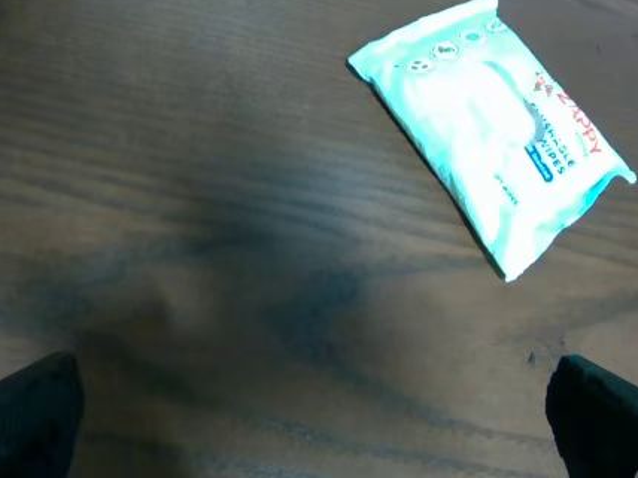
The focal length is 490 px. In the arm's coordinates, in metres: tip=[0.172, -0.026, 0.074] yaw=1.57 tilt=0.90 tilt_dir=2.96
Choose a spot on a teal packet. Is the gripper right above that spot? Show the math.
Teal packet: pixel (522, 158)
Going straight down, the gripper lands at: (252, 403)
Error right in the picture: about 0.105 m
Error up in the picture: about 0.097 m
Picture right, in the arm's axes = (cos(yaw), sin(yaw)) = (cos(1.57), sin(1.57)) = (0.001, 1.000)
Picture up, in the arm's axes = (-sin(yaw), cos(yaw)) = (-1.000, 0.001)
Move = error right * picture right + error up * picture up = 0.105 * (0.001, 1.000) + 0.097 * (-1.000, 0.001) = (-0.097, 0.105) m
Target = tip + move = (0.172, -0.026) + (-0.097, 0.105) = (0.075, 0.079) m
Length of the move = sqrt((-0.097)^2 + 0.105^2) = 0.143 m
Lined up (within 0.02 m)? 0.143 >= 0.02, so no
